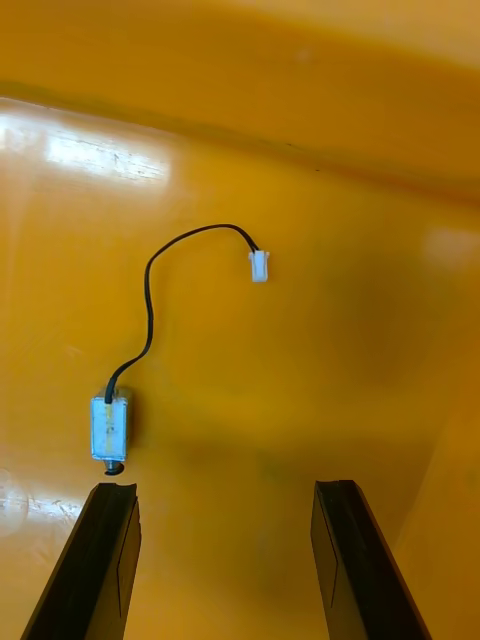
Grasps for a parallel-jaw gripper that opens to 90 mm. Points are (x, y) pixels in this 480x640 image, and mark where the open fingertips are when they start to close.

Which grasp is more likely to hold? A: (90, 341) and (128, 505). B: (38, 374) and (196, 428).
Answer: B

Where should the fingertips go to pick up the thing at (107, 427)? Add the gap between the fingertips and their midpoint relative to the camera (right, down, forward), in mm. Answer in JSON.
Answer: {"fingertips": [[63, 430], [165, 433]], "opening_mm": 34, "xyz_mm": [-39, 41, 131]}

